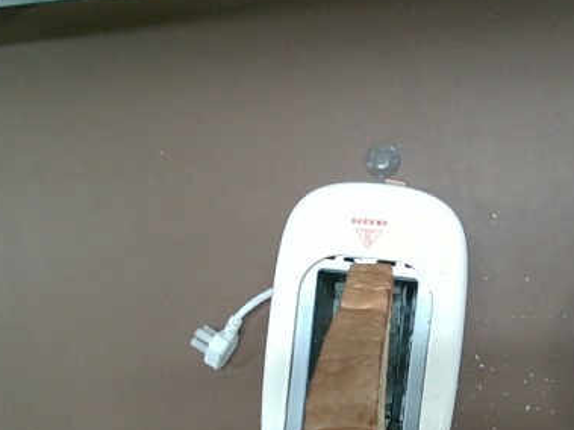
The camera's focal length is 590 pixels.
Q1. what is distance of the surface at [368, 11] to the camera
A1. 21.9 inches

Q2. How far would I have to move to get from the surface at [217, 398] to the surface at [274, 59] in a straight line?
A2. 12.8 inches

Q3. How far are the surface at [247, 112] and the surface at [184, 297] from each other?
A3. 7.3 inches

